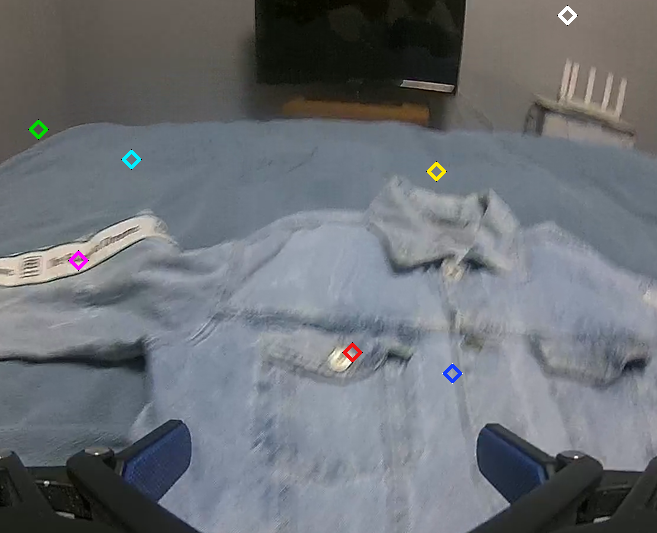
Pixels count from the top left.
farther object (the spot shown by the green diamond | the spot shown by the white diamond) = spot shown by the green diamond
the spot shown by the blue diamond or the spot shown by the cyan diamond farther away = spot shown by the cyan diamond
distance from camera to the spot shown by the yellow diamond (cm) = 71.9
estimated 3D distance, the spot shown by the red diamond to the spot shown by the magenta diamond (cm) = 30.8
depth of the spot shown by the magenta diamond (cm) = 43.1
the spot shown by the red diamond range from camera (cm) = 36.9
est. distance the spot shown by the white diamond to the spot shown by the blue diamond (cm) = 182.9
